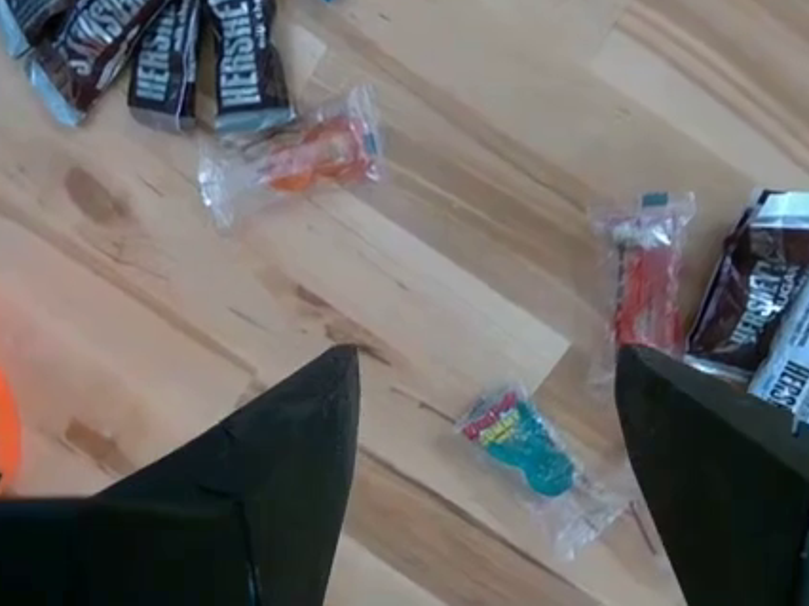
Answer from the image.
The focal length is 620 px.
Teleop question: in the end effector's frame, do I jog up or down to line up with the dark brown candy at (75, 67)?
Up.
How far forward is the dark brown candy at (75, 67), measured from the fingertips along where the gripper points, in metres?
0.160 m.
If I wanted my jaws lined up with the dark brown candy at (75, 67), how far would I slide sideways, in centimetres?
Left: 15.7 cm.
